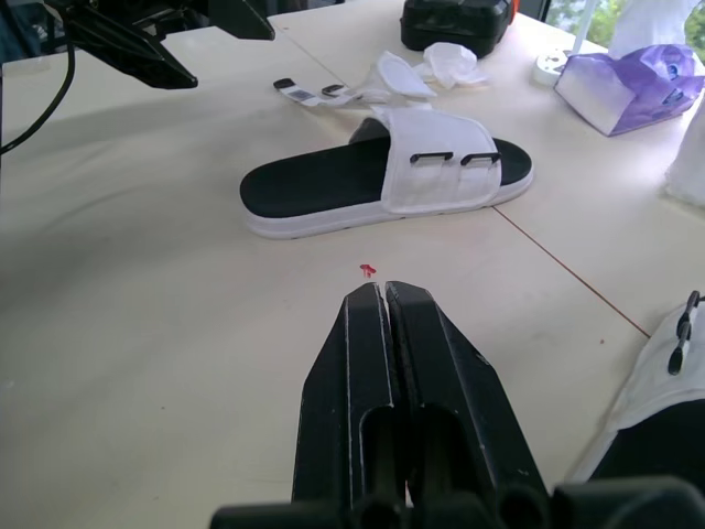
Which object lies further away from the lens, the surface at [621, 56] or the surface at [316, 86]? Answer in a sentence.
Of the surface at [621, 56] and the surface at [316, 86], the one with the larger depth is the surface at [316, 86].

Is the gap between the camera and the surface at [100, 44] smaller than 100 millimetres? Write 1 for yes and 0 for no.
0

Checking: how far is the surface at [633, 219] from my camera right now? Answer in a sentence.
The surface at [633, 219] is at a depth of 372 millimetres.

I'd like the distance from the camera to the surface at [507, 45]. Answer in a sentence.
From the lens, the surface at [507, 45] is about 633 millimetres away.

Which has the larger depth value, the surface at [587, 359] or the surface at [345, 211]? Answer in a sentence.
In this photo, of the surface at [587, 359] and the surface at [345, 211], the more distant one is the surface at [345, 211].

